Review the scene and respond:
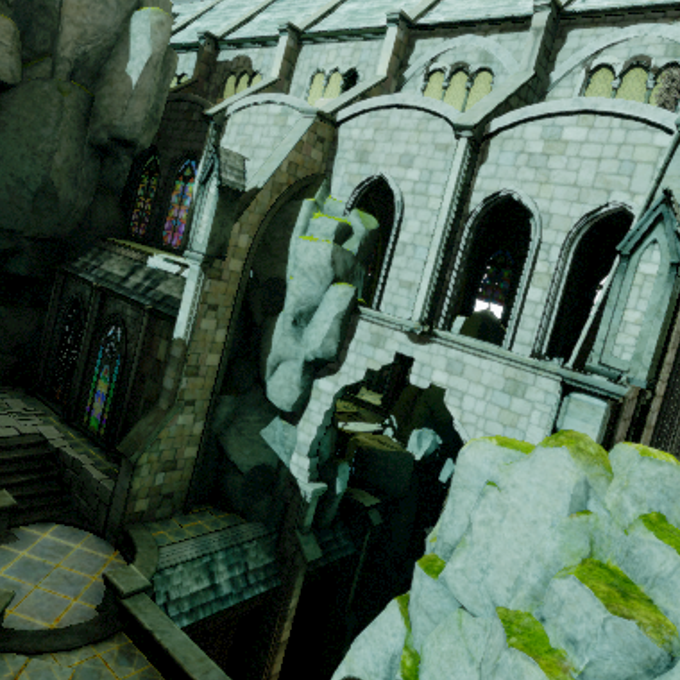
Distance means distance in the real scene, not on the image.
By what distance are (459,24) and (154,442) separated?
1907 centimetres

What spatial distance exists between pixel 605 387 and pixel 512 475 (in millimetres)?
2295

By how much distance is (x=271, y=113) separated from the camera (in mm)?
22378

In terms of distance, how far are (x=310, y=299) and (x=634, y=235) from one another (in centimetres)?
1069

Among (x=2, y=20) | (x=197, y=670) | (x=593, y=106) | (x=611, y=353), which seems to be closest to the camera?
(x=611, y=353)

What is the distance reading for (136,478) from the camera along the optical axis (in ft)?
59.0

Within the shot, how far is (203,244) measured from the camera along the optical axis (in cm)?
1754

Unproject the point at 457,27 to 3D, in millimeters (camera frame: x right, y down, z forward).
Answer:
(4470, -12221, 21827)

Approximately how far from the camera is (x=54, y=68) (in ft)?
68.1

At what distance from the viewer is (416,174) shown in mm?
18821

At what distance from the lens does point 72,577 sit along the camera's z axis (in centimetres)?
1627

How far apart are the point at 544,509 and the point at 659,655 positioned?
100 inches

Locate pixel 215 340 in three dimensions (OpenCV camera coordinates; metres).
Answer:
(-4.27, -0.04, 18.99)

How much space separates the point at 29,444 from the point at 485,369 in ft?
52.1

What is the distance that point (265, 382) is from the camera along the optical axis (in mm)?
20336

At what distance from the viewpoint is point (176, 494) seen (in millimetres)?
19629

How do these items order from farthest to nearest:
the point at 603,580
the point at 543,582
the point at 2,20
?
the point at 2,20 > the point at 543,582 > the point at 603,580

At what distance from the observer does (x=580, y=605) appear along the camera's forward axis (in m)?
9.41

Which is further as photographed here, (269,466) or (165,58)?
(165,58)

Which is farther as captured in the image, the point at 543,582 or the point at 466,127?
the point at 466,127

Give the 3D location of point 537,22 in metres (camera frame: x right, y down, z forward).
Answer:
(6.54, -10.74, 19.13)

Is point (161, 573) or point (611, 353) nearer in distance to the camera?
point (611, 353)

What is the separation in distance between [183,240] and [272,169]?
23.9ft
